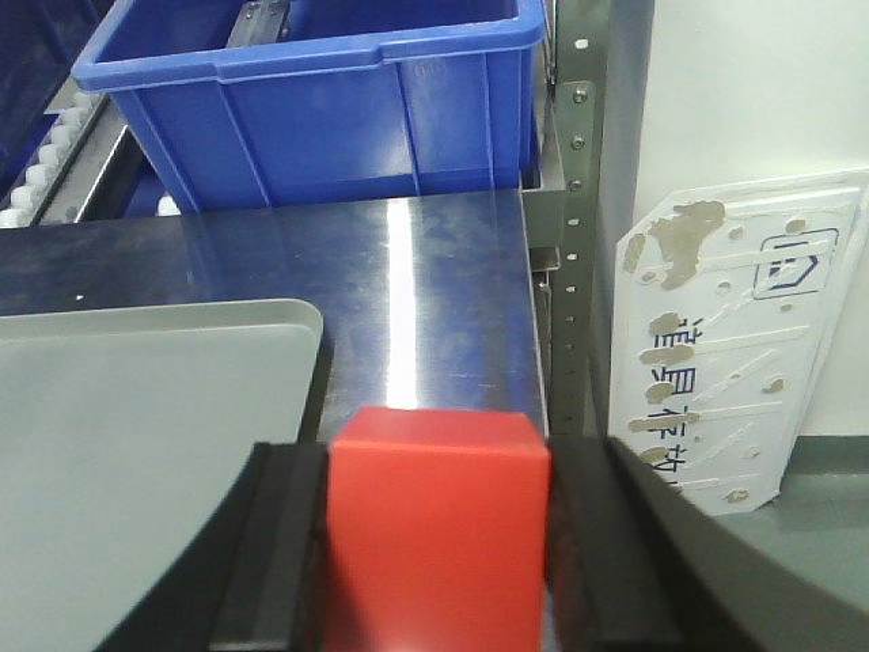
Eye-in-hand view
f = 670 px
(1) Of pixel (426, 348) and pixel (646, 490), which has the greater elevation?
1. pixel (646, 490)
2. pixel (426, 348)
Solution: 1.
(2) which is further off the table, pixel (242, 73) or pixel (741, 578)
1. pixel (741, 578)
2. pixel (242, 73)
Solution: 1.
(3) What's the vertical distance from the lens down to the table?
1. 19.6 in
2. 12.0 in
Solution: 2.
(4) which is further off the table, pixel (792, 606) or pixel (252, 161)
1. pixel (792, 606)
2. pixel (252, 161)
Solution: 1.
